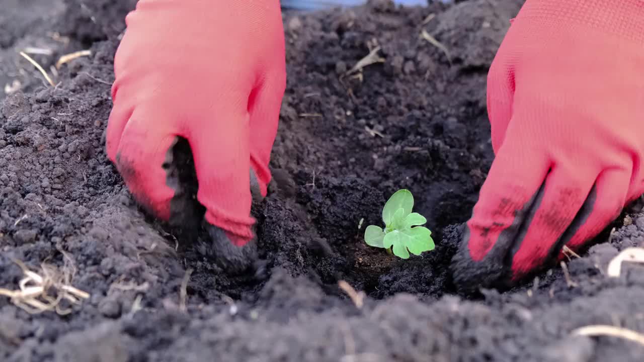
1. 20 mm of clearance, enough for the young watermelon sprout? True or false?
False
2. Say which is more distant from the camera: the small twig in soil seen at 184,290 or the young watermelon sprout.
The young watermelon sprout
